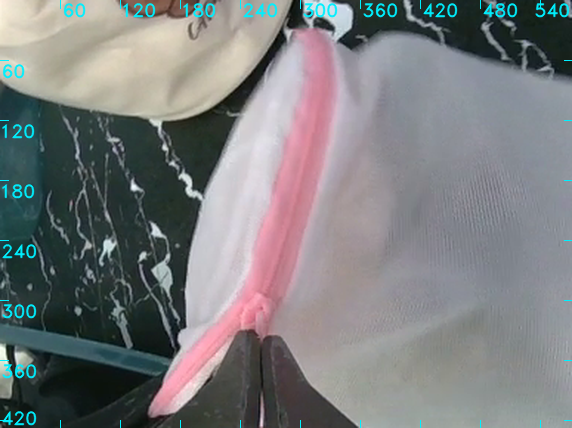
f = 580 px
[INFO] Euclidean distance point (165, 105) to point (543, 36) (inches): 8.1
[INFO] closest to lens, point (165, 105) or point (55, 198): point (165, 105)
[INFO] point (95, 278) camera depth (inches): 15.9
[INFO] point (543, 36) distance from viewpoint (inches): 11.7
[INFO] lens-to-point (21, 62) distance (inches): 11.0
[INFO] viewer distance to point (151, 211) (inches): 15.2
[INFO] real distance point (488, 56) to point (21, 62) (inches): 9.1
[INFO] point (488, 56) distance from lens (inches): 12.1
